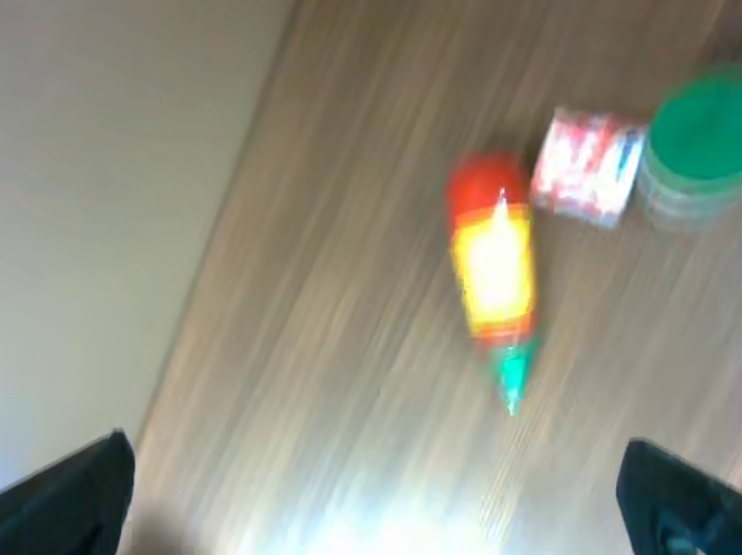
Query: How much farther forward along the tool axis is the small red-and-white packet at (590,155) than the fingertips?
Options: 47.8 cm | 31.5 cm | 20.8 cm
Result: 31.5 cm
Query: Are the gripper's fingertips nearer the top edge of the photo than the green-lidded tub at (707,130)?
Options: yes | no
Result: no
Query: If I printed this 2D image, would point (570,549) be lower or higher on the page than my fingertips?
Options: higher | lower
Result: lower
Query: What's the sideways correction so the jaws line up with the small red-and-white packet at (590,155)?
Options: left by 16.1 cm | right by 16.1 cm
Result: right by 16.1 cm
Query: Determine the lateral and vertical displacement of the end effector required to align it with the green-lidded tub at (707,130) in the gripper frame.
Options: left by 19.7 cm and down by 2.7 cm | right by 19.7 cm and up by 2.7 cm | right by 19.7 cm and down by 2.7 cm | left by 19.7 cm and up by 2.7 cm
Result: right by 19.7 cm and up by 2.7 cm
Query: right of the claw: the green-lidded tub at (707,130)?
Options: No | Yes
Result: Yes
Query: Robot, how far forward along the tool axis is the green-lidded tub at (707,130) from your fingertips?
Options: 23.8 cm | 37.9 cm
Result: 23.8 cm
